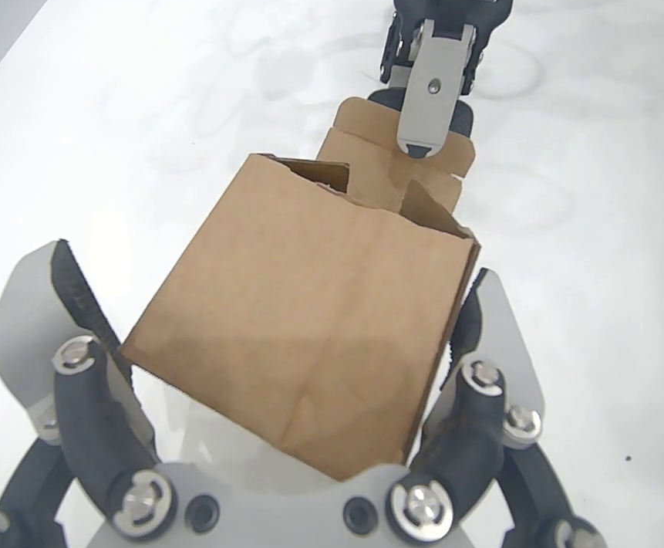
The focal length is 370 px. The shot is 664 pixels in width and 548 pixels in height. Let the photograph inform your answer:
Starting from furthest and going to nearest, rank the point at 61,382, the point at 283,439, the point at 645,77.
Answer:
1. the point at 645,77
2. the point at 283,439
3. the point at 61,382

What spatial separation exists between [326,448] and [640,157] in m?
0.282

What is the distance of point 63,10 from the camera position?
10.79 inches

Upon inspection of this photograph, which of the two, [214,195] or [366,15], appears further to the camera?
[366,15]

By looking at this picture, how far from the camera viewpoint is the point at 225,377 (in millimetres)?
94

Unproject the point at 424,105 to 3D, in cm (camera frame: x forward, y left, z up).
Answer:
(16.5, -4.1, 7.5)

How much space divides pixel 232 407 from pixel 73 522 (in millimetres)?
117

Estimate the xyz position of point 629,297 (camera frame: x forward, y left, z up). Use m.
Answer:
(0.208, -0.156, -0.012)

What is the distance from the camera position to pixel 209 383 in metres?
0.093

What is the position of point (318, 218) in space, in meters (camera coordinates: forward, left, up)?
(0.117, 0.004, 0.018)

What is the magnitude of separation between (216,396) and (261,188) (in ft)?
0.215

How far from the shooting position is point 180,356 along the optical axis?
94 millimetres

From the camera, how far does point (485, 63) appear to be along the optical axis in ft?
0.903

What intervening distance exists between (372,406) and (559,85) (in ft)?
0.946

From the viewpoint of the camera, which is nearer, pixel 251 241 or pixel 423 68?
pixel 251 241

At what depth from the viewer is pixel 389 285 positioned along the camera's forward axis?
4.32 inches

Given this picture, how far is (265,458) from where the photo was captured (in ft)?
0.519

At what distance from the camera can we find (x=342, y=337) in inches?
4.01

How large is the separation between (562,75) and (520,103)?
0.052 m

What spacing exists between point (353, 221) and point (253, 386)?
0.057 metres

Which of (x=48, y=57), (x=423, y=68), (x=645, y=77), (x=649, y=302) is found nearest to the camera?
(x=423, y=68)

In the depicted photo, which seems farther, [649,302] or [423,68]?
[649,302]

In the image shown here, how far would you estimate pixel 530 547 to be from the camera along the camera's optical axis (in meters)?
0.074
